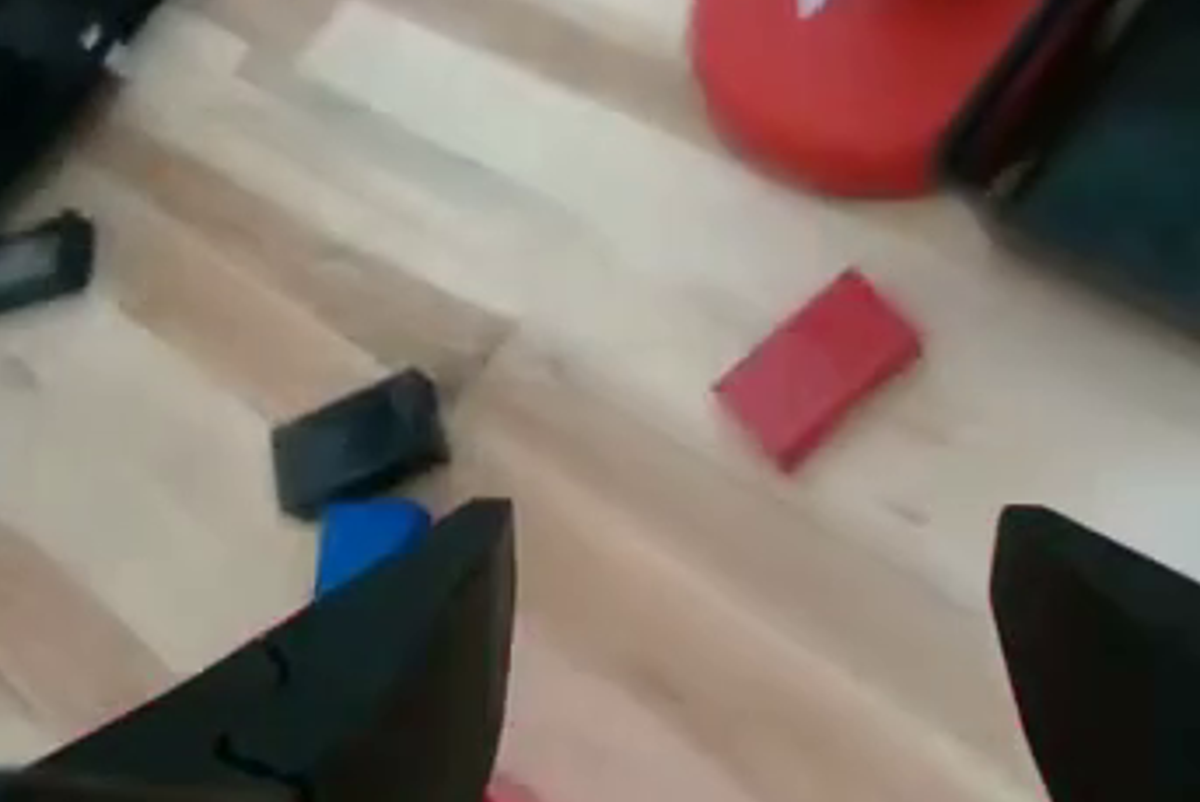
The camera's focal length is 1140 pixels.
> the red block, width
That'd be about 3.8 centimeters.
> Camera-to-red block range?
The camera is 35.7 centimeters from the red block.
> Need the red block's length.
It comes to about 6.2 centimeters.
